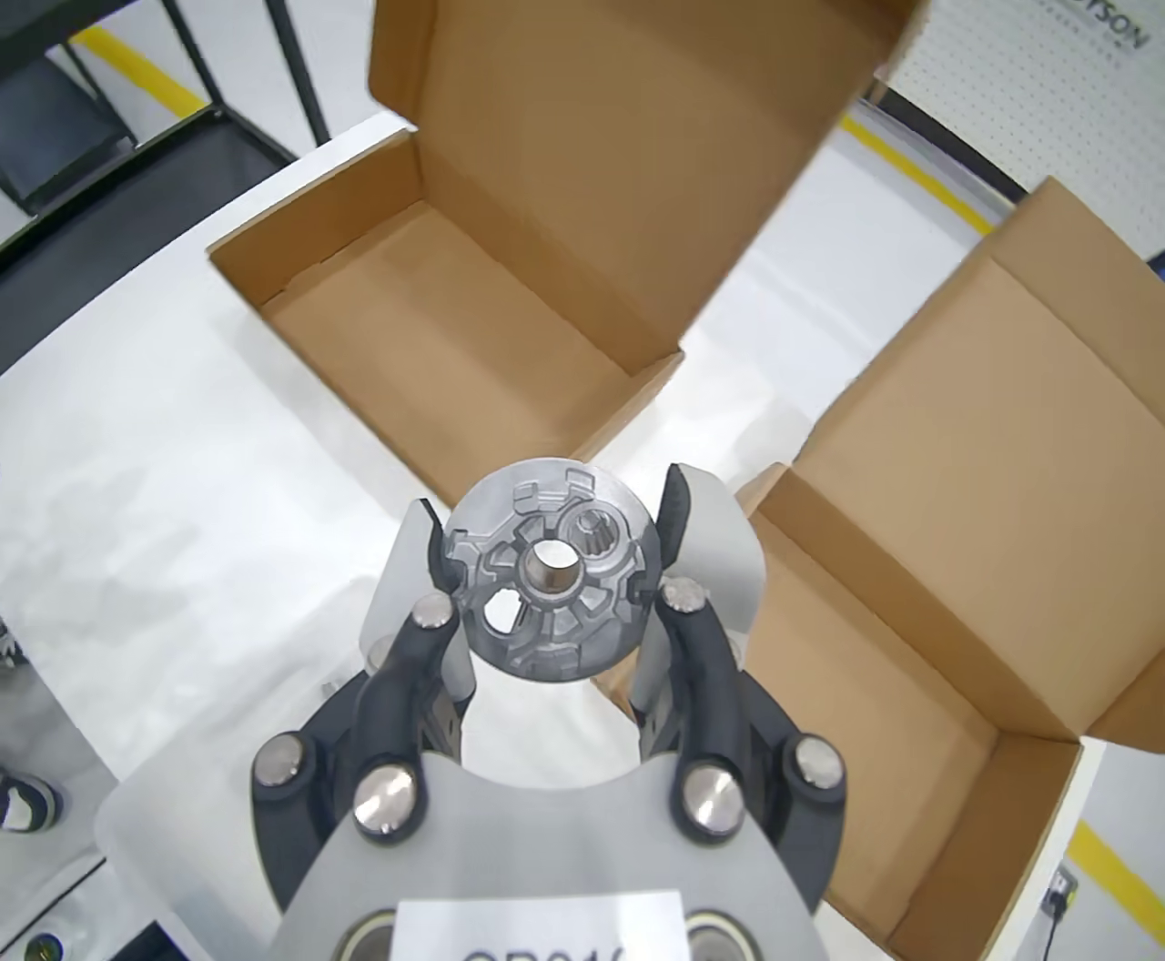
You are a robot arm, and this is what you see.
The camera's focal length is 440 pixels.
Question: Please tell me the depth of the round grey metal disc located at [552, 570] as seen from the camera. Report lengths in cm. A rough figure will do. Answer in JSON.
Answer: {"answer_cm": 10}

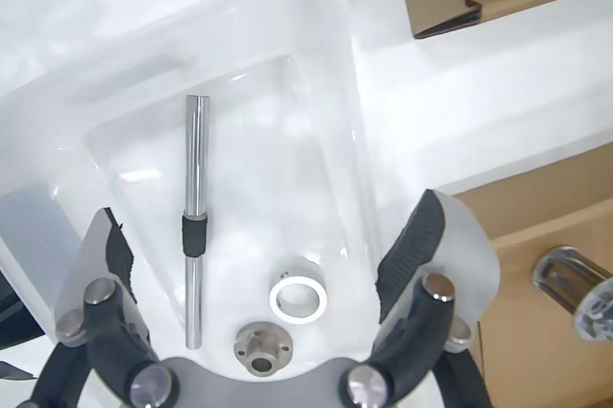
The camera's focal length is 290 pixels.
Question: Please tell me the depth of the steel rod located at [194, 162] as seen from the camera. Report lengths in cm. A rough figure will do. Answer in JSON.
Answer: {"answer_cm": 22}

